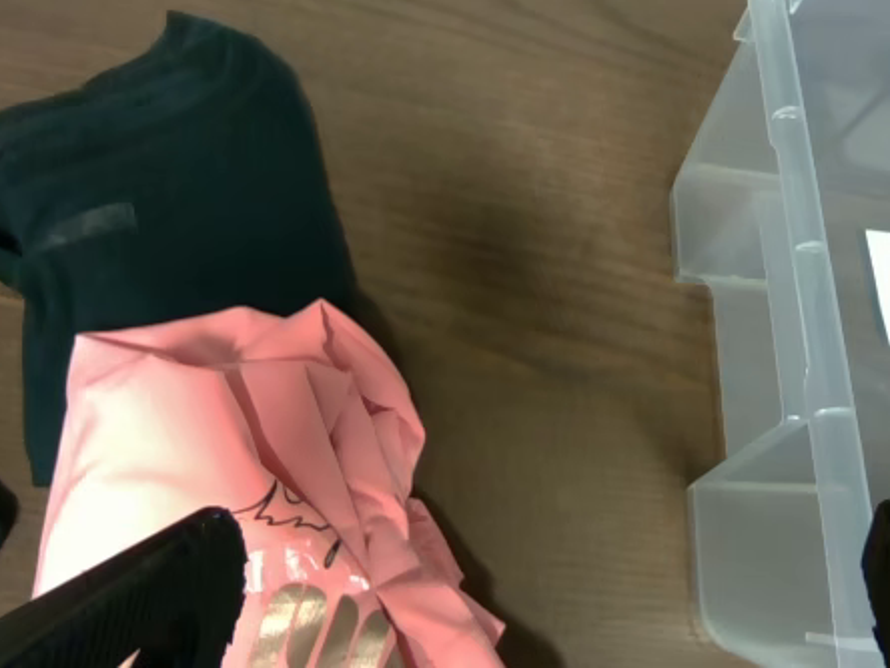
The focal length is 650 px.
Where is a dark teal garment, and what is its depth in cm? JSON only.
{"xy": [145, 195], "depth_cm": 26.4}
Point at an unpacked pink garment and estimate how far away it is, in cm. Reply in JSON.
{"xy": [243, 410], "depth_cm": 21.1}
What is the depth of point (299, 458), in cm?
21.7
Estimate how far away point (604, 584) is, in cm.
27.3
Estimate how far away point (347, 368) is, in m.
0.244
